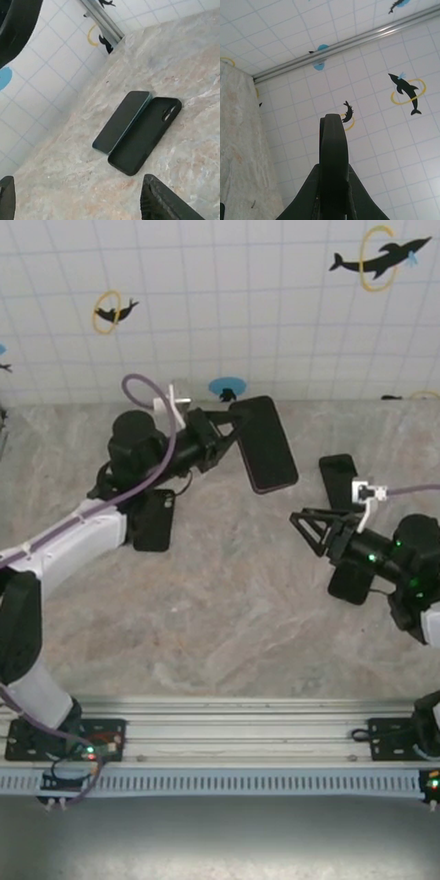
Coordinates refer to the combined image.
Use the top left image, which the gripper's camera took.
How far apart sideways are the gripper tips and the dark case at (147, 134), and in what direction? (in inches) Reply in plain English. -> The horizontal offset in the image from the tool tip to the dark case at (147, 134) is 4.6 in to the right.
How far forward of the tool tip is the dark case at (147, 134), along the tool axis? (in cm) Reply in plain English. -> The dark case at (147, 134) lies ahead of the gripper tips, along the gripper axis, by 29.3 cm.
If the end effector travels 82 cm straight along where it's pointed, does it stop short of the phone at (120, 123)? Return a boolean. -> False
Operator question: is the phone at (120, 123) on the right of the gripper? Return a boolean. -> True
